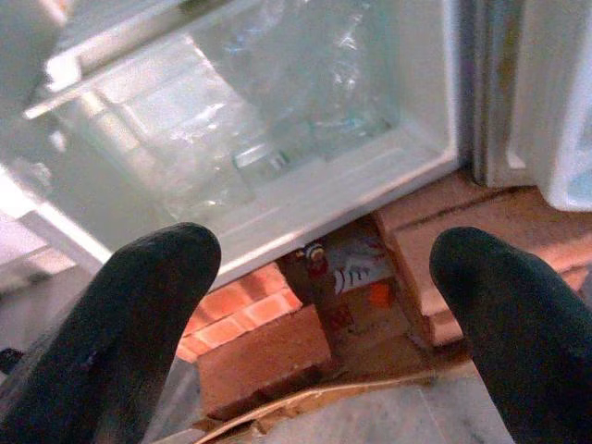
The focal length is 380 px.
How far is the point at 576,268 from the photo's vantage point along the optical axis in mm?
440

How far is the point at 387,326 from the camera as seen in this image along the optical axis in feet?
2.03

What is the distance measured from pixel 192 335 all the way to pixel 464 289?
0.55m

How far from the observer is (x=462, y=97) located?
0.40 metres

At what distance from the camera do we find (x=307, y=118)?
1.586 ft

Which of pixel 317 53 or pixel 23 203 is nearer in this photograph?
pixel 23 203

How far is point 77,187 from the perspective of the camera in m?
0.40

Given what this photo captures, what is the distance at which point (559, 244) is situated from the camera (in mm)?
404

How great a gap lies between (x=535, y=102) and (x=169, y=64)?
34.9 centimetres

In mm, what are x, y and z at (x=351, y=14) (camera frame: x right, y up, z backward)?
(59, 231, -405)

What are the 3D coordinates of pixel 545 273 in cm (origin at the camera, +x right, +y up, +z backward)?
(4.7, -0.9, -7.0)

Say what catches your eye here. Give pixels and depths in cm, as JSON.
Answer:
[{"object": "red bricks", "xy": [268, 351], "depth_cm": 59.6}]

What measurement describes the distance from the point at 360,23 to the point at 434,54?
0.09 metres

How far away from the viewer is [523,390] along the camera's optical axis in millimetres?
68

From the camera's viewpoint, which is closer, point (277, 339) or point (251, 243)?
point (251, 243)

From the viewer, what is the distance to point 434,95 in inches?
16.69

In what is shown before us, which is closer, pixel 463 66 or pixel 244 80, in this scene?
pixel 463 66

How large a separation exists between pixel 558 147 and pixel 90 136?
48.4 cm
